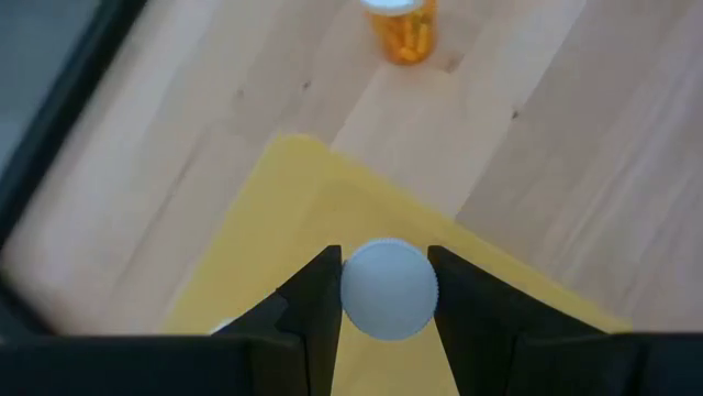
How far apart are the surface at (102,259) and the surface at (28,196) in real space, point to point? About 9.4 cm.
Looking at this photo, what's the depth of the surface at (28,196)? 29.4 cm.
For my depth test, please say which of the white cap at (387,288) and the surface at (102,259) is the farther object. The farther one is the surface at (102,259).
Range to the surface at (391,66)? It's roughly 23.5 cm from the lens.
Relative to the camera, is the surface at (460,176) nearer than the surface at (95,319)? yes
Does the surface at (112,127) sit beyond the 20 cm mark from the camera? yes
